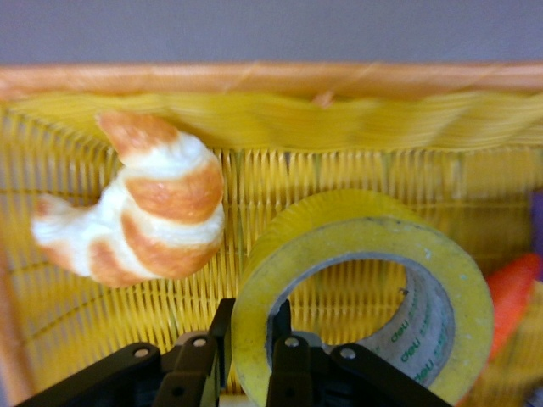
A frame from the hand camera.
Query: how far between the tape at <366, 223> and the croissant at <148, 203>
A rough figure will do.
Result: That's roughly 4 in.
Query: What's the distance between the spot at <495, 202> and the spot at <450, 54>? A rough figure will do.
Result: Estimated: 4 in.
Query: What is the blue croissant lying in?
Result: The croissant is golden-brown and cream, and it's in a yellow basket.
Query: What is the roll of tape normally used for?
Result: It is used for sticking things together or sealing packages.
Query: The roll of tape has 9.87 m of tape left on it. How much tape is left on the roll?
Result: 9.87 m
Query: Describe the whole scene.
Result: A yellow woven basket with an orange-brown rim sits on a grey surface. Inside it are a croissant and a roll of yellow tape, with red and purple items partly visible at the right. Black gripper jaws reach in from the bottom, close to the tape.
